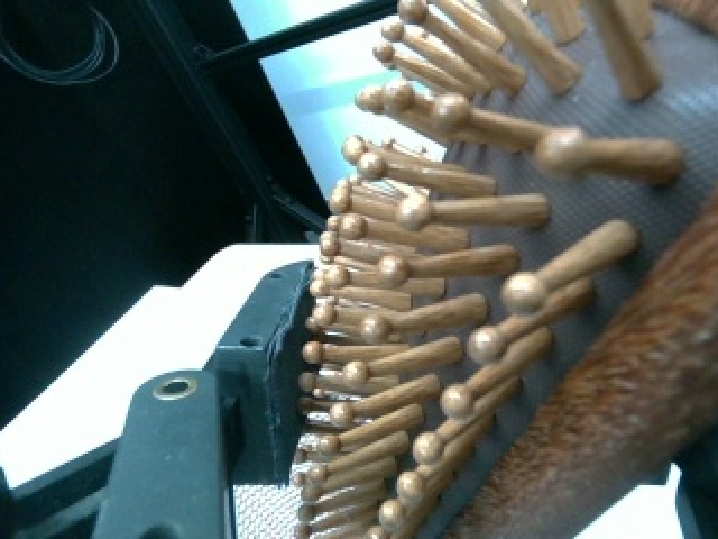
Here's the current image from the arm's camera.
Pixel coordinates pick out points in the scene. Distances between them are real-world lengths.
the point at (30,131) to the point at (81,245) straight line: 0.28 m
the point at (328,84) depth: 1.42 m
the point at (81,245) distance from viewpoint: 1.26 m
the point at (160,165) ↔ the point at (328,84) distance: 0.52 m
